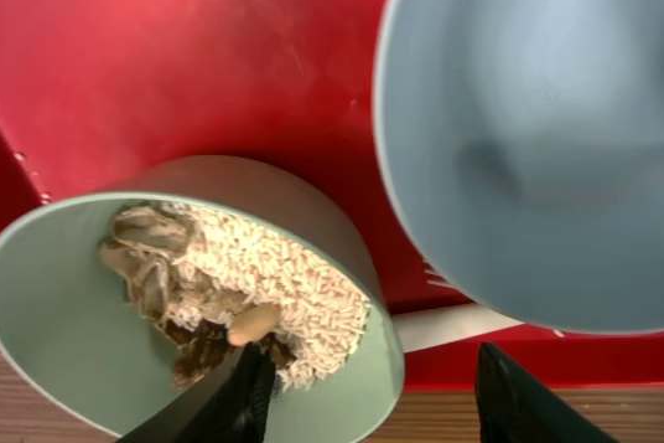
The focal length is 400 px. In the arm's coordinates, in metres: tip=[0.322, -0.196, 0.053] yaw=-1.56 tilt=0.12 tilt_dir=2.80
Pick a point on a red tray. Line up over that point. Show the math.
Red tray: at (129, 82)
Where the gripper would land: (376, 279)
Offset right in the image ≈ -0.074 m
Offset up in the image ≈ 0.051 m
Image right, in the arm's axes = (cos(yaw), sin(yaw)) = (cos(-1.56), sin(-1.56)) = (0.011, -1.000)
Image up, in the arm's axes = (-sin(yaw), cos(yaw)) = (1.000, 0.011)
Move = offset right × image right + offset up × image up = -0.074 × (0.011, -1.000) + 0.051 × (1.000, 0.011) = (0.050, 0.075) m
New position = tip + move = (0.322, -0.196) + (0.050, 0.075) = (0.372, -0.121) m
Length of the move = √(0.050² + 0.075²) = 0.090 m
Lined up to begin with (within 0.02 m)? 0.090 ≥ 0.02, so no
